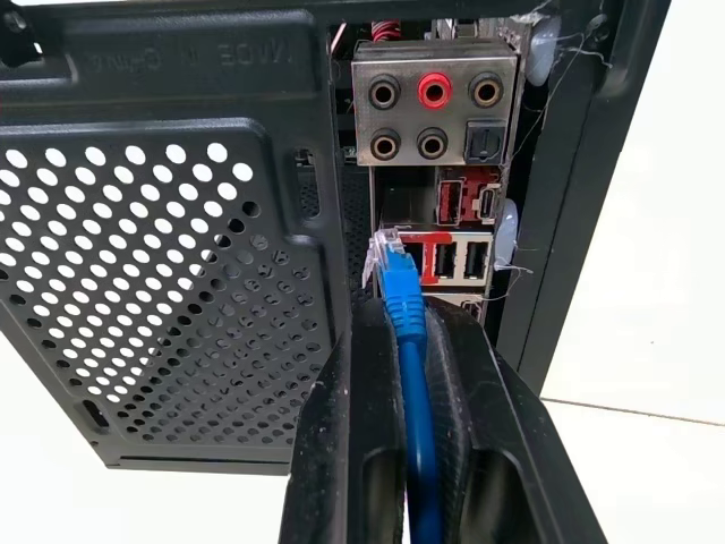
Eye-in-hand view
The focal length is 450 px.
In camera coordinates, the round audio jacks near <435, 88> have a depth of 4.1 in.
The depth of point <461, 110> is 4.2 in.
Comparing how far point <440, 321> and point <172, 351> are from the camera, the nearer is point <440, 321>.
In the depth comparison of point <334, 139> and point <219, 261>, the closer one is point <334, 139>.
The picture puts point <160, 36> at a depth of 3.8 in.
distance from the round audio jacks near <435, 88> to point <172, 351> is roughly 4.8 in
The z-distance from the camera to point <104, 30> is 3.8 in.
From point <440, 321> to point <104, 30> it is 3.7 in.
